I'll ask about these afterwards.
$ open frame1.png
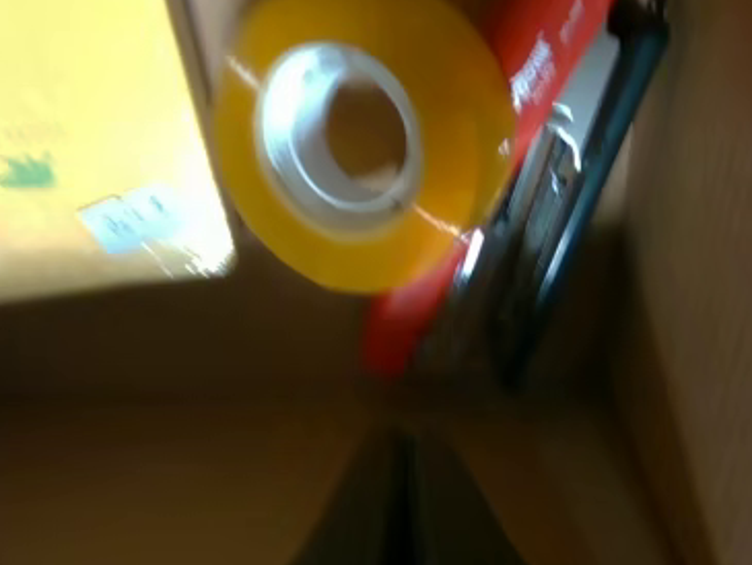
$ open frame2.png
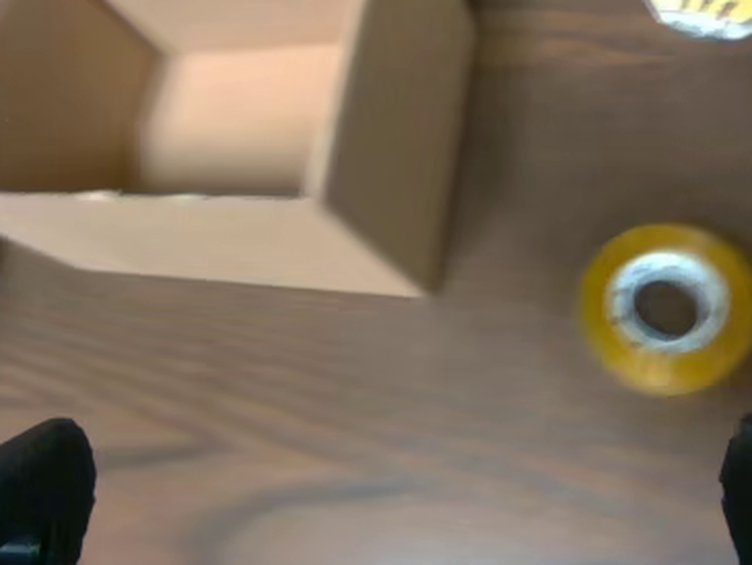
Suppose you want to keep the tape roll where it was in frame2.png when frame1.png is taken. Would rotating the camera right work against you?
yes
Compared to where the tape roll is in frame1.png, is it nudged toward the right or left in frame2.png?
right
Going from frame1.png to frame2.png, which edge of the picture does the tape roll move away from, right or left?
left
